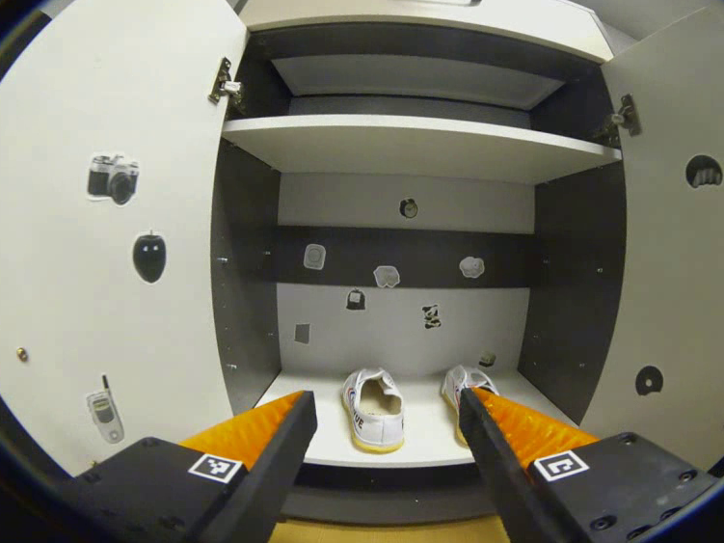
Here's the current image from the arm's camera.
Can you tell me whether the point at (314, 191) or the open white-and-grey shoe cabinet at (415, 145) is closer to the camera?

open white-and-grey shoe cabinet at (415, 145)

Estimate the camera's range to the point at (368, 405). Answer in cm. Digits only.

43.6

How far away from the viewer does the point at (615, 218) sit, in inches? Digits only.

11.2

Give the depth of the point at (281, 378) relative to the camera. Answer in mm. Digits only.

560

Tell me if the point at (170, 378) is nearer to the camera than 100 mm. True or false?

false

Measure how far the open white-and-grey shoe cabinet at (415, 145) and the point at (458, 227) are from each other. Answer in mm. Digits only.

228

